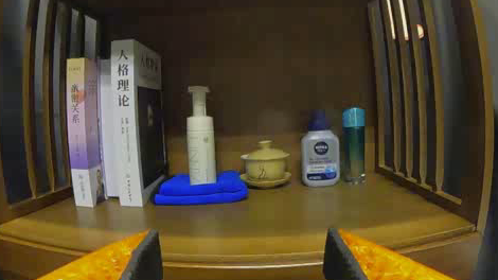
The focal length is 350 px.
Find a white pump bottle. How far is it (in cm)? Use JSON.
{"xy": [200, 143], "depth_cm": 53.3}
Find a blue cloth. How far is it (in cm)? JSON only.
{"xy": [228, 191], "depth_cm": 48.0}
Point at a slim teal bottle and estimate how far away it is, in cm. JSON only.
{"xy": [351, 170], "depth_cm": 54.7}
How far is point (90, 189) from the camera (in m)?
0.433
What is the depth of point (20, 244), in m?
0.286
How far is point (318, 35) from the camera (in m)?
0.658
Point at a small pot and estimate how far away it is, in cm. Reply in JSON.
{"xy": [266, 161], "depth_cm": 54.4}
